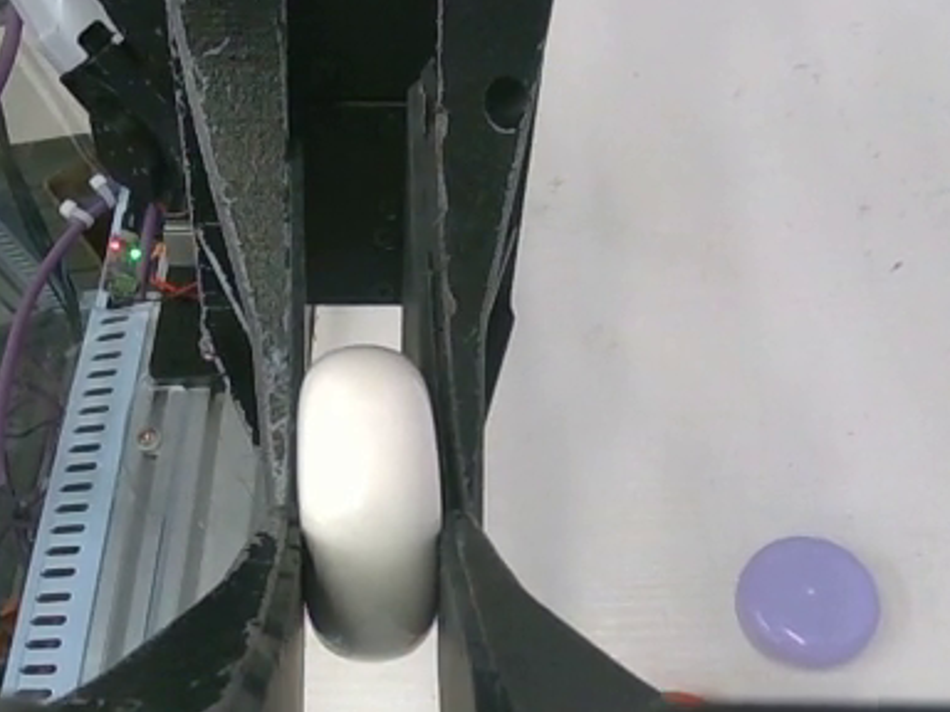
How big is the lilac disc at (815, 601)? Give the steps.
True size ≈ 5.0 cm
Edges: (736, 601), (879, 601)
Size in pixels = 879 - 736 = 143 px
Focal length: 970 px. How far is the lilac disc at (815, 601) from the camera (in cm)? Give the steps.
Distance = focal length · true size / size in pixels = 970 · 5.0 / 143 = 33.9 cm
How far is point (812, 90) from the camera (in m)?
0.487
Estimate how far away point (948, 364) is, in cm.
40.1
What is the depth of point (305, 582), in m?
0.137
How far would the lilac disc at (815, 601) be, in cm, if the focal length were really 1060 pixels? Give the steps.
Distance = focal length · true size / size in pixels = 1060 · 5.0 / 143 = 37.1 cm
